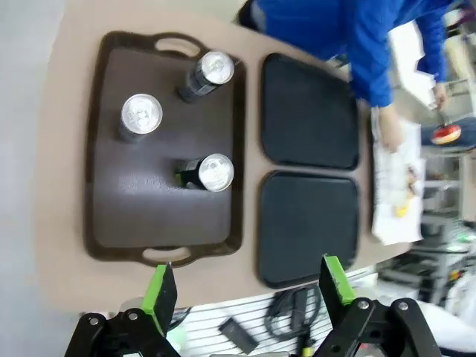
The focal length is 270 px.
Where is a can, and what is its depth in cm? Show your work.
Position in the image: (210, 172)
Edges: (200, 157), (211, 191)
Size in the image = √((211 - 200)² + (191 - 157)²) = 36 px
True size ≈ 4.9 cm
Depth = focal length × true size / size in the image = 270 × 4.9 / 36 = 36.8 cm
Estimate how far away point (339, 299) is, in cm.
9.8
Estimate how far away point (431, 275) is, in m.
1.923
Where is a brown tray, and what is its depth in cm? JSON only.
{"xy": [137, 208], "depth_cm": 43.2}
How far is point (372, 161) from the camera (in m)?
0.761
